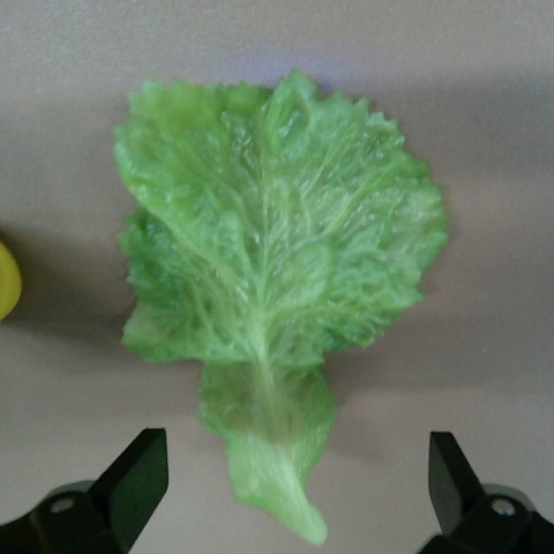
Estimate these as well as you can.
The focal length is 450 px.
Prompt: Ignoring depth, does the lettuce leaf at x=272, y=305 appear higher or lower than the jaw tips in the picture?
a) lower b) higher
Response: b)

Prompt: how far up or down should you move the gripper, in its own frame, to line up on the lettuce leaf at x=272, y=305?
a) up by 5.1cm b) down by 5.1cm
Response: a)

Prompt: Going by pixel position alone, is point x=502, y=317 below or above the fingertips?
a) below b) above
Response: b)

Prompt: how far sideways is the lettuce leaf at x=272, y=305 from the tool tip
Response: left by 1.0cm

